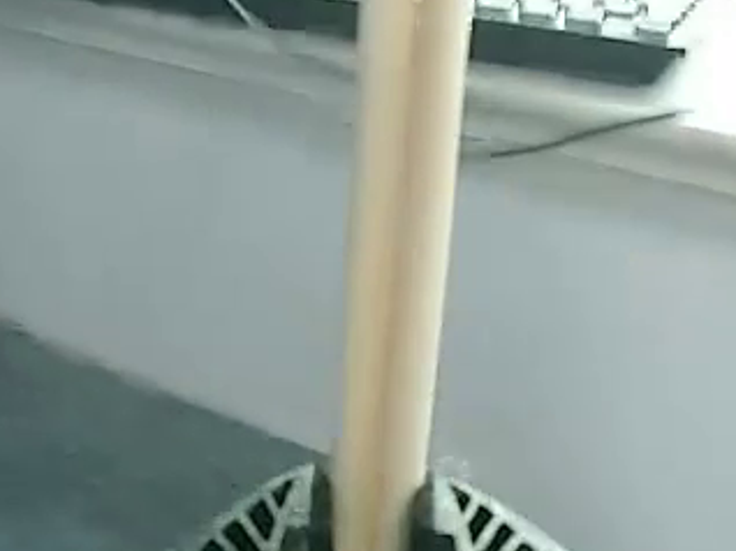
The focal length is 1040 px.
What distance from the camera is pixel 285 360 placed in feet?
2.152

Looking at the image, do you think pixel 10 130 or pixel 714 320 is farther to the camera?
pixel 10 130

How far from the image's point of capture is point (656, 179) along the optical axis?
1.502 ft

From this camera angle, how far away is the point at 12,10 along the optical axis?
0.619 meters

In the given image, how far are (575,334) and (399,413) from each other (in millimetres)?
415

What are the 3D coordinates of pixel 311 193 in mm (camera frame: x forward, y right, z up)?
(580, -31, 45)

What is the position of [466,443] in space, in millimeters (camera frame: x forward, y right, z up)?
(601, 57, -98)

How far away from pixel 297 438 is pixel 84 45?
10.84 inches

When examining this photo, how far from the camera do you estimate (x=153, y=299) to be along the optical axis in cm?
70.2

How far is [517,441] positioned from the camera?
57.9 centimetres

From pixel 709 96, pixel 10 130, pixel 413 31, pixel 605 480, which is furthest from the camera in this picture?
pixel 10 130

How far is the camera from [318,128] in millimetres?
556

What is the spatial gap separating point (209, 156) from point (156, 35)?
7.7 centimetres

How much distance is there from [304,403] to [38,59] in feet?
0.870

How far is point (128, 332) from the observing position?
734mm

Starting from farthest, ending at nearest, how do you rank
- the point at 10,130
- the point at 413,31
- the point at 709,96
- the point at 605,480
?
the point at 10,130 > the point at 605,480 > the point at 709,96 > the point at 413,31

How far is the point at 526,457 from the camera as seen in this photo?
0.581 metres

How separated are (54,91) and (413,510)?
58.6 cm

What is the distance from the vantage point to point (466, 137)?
480mm

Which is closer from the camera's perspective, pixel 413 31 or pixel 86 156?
pixel 413 31

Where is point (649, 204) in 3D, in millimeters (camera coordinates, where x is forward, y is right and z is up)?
(466, 128, 32)

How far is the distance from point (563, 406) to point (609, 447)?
3.3cm

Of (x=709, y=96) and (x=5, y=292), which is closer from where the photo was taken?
(x=709, y=96)
